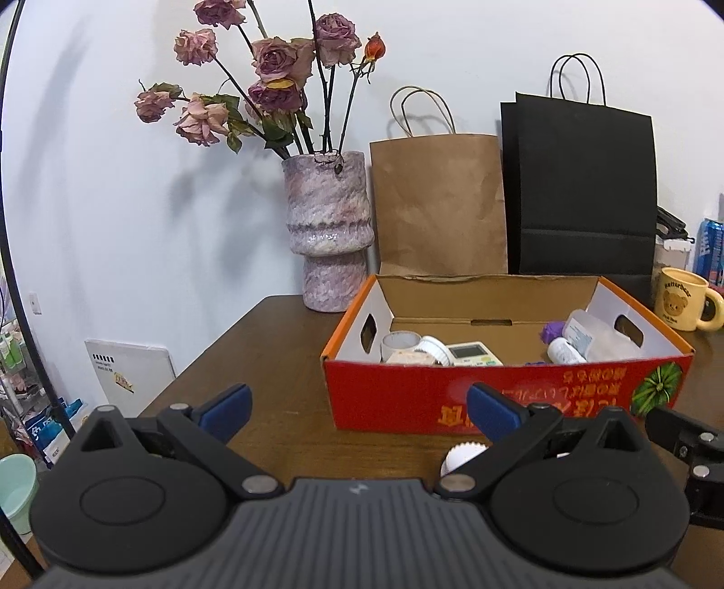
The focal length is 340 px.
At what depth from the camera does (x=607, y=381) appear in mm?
204

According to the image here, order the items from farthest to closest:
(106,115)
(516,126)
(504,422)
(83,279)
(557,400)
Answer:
(83,279) > (106,115) > (516,126) > (557,400) > (504,422)

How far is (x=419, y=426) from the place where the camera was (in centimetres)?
25.2

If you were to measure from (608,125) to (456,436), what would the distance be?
0.479 m

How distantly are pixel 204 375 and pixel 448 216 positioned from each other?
0.400m

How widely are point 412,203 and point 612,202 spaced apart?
31.7 centimetres

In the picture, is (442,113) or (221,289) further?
(221,289)

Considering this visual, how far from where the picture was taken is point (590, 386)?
8.22 inches

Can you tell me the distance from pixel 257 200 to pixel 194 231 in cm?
16.7

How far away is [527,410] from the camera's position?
97 mm

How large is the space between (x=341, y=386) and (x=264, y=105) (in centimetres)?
34.2

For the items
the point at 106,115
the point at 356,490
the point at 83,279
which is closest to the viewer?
the point at 356,490

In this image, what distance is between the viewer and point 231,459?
0.220 ft

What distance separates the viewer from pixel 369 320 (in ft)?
1.214

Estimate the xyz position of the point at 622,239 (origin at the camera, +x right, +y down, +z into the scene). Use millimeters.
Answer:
(400, -96, 393)

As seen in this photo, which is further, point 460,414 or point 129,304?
point 129,304

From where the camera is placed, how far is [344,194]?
1.491ft

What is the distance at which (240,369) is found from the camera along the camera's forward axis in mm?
377

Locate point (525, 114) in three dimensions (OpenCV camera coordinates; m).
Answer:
(0.230, -0.262, 0.377)

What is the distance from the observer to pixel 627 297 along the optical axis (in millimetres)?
310

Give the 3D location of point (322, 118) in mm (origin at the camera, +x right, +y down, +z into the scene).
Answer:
(-64, -318, 521)

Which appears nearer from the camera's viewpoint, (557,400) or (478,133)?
(557,400)

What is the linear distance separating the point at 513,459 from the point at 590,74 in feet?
2.210
